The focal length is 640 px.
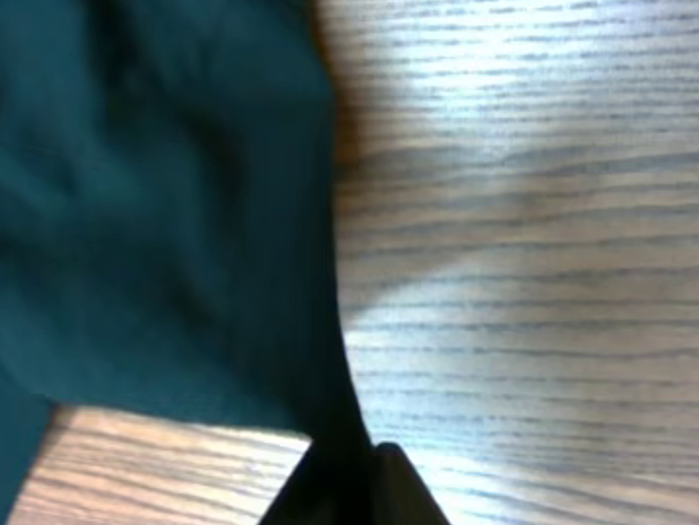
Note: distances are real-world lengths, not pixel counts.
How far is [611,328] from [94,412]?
0.741 feet

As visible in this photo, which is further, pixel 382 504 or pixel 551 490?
pixel 551 490

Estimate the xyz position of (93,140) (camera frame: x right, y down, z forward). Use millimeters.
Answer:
(-104, -50, 257)

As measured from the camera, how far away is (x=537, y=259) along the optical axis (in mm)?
225

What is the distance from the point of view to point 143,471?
0.29 metres

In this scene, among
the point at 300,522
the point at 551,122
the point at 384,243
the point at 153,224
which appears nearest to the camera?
the point at 300,522

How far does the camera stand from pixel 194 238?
25.6cm

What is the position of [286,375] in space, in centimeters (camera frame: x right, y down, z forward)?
(-2.5, 4.5, 25.8)

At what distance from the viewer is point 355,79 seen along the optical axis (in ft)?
0.74

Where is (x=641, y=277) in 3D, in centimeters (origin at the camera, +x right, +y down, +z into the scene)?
(10.0, 0.5, 21.7)

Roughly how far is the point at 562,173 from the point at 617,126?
0.02m

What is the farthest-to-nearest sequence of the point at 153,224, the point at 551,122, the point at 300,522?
the point at 153,224, the point at 551,122, the point at 300,522

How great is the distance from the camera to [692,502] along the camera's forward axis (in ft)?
0.76

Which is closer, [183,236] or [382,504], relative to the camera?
[382,504]

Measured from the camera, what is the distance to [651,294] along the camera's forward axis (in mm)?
218

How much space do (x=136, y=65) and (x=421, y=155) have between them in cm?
11.8

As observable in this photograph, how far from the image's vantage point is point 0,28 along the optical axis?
0.852 ft

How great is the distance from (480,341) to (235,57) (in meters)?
0.14

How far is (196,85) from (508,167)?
0.12 metres

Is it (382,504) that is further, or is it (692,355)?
(692,355)

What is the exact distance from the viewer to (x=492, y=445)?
0.25 m

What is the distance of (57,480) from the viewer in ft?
1.02

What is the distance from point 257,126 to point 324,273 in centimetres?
6.2
